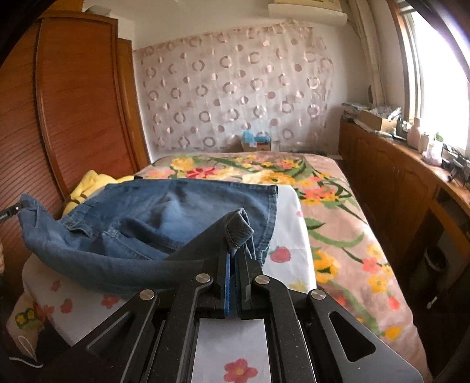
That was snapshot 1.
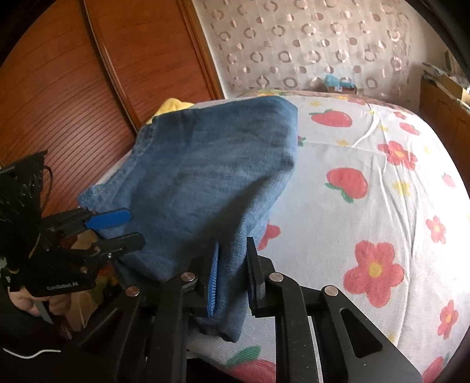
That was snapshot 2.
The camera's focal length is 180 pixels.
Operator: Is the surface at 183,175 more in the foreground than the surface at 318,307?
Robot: No.
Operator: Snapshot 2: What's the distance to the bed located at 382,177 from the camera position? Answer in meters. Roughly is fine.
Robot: Depth: 0.14 m.
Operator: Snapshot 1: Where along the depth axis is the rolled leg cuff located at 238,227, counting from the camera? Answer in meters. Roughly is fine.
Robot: Estimated at 0.11 m.
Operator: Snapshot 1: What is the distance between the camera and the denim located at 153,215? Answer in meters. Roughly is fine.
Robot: Somewhere near 0.33 m.
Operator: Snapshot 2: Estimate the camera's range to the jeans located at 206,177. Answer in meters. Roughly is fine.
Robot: 0.17 m from the camera.
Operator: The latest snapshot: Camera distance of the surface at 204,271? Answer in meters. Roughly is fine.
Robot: It's roughly 0.08 m from the lens.
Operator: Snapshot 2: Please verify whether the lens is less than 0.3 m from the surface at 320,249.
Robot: Yes.
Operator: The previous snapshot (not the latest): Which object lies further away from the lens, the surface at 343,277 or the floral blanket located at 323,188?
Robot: That's the floral blanket located at 323,188.
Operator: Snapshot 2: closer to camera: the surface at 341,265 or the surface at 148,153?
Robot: The surface at 341,265 is the nearer one.
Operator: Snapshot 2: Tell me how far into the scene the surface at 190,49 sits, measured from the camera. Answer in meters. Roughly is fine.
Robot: Roughly 0.91 m.
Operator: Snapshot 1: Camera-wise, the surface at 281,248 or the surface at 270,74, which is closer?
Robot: The surface at 281,248 is the nearer one.
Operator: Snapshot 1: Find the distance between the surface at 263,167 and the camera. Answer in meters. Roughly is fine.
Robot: Close to 1.21 m.
